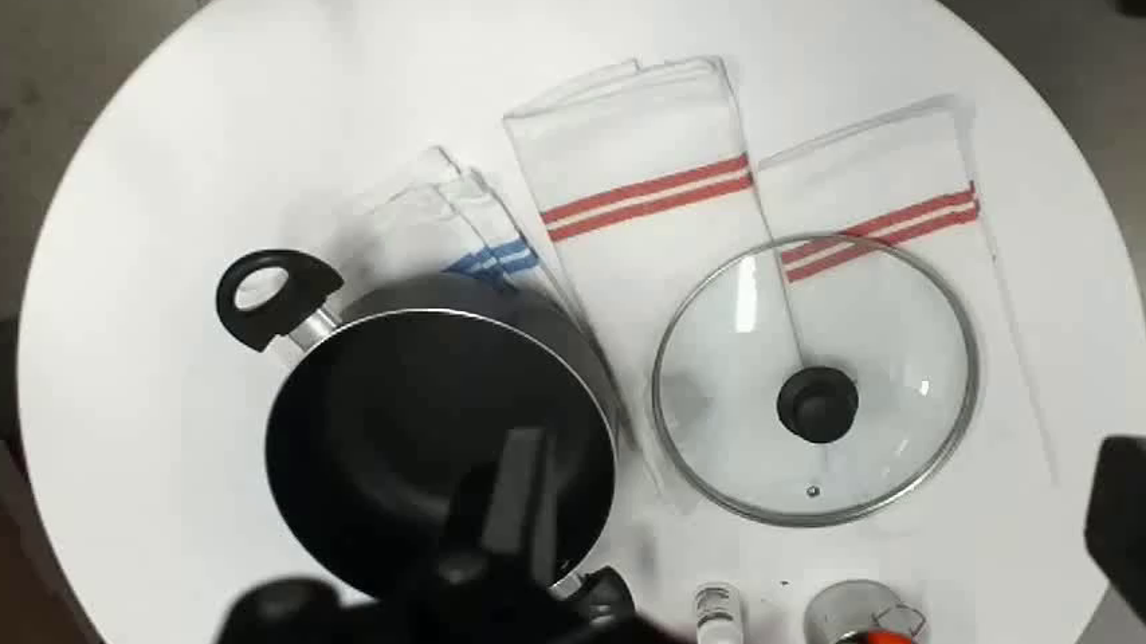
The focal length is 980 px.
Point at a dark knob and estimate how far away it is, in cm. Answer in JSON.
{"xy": [820, 392], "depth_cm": 71.8}
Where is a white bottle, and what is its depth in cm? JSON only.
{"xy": [718, 607], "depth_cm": 82.5}
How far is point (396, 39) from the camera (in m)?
0.66
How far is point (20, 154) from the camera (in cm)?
148.4
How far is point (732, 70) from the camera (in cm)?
66.7
